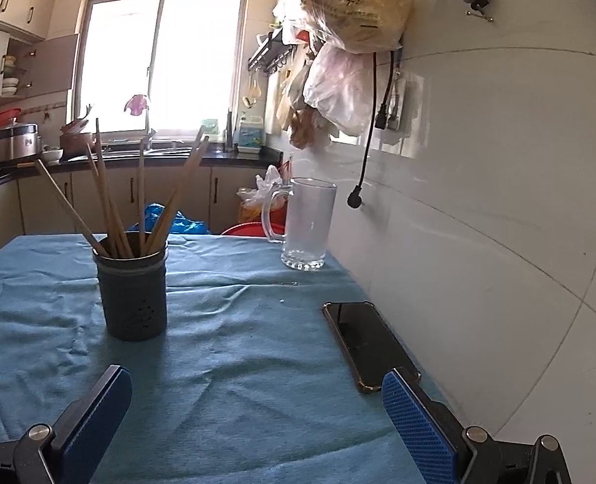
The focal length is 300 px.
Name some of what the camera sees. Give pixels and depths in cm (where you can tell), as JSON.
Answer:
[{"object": "chopsticks", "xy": [114, 207], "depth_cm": 29.2}, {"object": "clear glass mug", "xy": [307, 225]}, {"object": "black phone", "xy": [368, 343], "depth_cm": 35.1}]

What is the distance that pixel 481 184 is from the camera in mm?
412

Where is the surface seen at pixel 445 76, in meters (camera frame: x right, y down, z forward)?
(0.284, -0.315, 0.456)

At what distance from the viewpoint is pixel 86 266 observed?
41.6 centimetres

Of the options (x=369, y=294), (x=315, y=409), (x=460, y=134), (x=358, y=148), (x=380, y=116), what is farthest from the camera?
(x=358, y=148)

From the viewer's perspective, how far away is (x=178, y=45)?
1657 millimetres

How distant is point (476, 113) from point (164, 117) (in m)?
1.945

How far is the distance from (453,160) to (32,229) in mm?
1876

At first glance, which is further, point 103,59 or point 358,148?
point 103,59

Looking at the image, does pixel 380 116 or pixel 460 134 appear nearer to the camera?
pixel 460 134

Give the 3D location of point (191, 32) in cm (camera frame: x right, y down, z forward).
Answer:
(-66.6, -150.6, 164.5)

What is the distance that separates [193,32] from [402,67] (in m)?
1.786

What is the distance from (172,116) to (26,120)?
1106 millimetres

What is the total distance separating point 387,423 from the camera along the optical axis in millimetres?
245

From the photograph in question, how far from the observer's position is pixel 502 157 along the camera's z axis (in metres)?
0.365

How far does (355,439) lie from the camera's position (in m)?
0.224

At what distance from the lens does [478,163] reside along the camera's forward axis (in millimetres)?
415

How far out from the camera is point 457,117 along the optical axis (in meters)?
0.447
